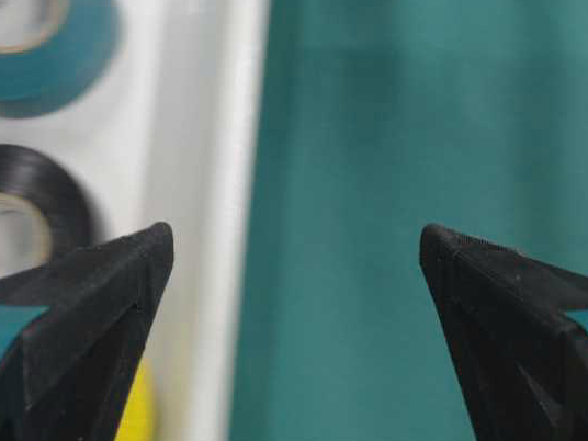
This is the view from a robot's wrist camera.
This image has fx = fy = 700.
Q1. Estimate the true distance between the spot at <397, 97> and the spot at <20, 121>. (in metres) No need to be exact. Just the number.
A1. 0.14

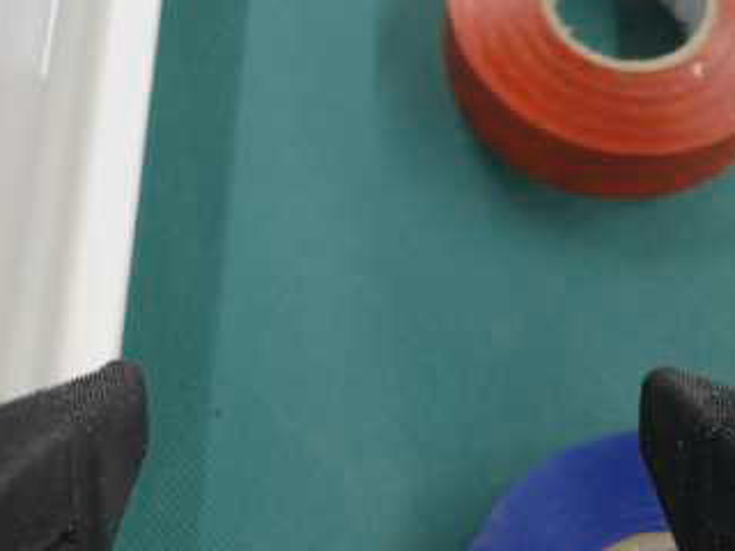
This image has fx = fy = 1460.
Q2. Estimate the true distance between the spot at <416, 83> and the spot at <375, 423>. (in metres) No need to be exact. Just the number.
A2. 0.08

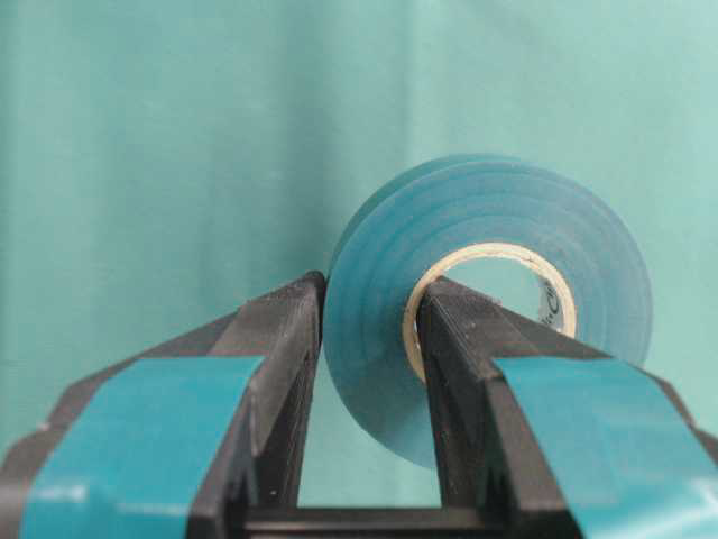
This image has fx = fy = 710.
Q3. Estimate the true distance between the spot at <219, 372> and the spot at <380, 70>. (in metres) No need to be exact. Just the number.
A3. 0.17

